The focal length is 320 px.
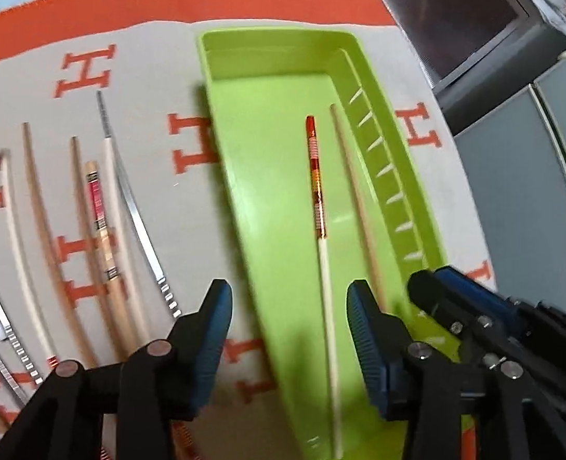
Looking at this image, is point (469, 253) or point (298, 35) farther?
point (469, 253)

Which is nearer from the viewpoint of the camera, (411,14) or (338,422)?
(338,422)

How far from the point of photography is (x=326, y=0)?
0.265 metres

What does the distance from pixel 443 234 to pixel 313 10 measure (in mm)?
241

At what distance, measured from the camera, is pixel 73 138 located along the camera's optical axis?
178 millimetres

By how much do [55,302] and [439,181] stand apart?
0.298 meters

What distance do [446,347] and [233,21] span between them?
0.998 ft

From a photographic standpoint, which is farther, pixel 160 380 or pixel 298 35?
pixel 298 35

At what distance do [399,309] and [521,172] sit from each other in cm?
46.1

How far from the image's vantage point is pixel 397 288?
213 millimetres

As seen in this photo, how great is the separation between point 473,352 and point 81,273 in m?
0.203

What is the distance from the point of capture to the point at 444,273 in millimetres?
144

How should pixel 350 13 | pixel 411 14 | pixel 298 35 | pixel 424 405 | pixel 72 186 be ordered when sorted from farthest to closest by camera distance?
pixel 411 14
pixel 350 13
pixel 298 35
pixel 72 186
pixel 424 405

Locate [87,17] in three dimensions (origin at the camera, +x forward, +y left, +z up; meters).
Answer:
(0.197, 0.176, 0.185)

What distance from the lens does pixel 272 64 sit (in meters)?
0.213

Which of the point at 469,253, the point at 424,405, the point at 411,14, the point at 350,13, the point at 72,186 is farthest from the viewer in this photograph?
the point at 411,14

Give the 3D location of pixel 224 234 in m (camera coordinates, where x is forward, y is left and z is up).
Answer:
(0.194, 0.036, -0.003)

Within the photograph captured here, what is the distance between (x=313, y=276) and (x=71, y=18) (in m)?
0.303

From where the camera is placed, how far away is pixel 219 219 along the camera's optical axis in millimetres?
195

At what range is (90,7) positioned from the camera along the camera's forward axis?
0.199 m

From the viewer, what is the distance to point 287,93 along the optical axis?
0.740 ft

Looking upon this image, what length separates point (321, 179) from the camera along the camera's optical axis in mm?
217

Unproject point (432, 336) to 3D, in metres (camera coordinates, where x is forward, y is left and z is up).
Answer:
(0.194, -0.102, -0.075)
